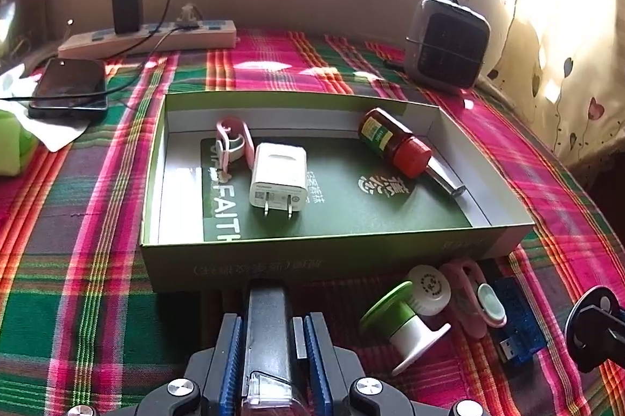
Which of these is closer to the viewer: the power strip at 146,35 or the pink clip at 231,135?

The pink clip.

closer one? the pink case at 476,302 / the phone at 71,86

The pink case.

Next: the green box at 324,248 or the red-capped brown bottle at 395,140, which is closer to the camera?

The green box.

Who is nearer to the camera, the white charger plug at 277,175 or the small grey heater at 445,43?

The white charger plug.

